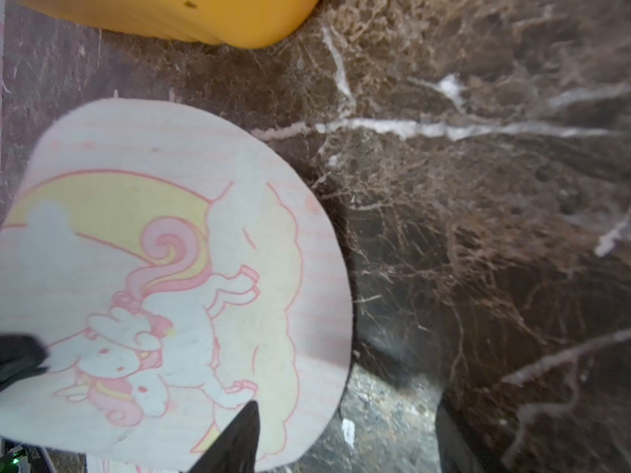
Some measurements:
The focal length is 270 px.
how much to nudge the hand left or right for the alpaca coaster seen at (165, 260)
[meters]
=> 0.082 m left
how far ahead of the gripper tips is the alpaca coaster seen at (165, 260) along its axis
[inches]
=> approximately 1.4 in
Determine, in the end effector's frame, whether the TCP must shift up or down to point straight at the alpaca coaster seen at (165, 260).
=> up
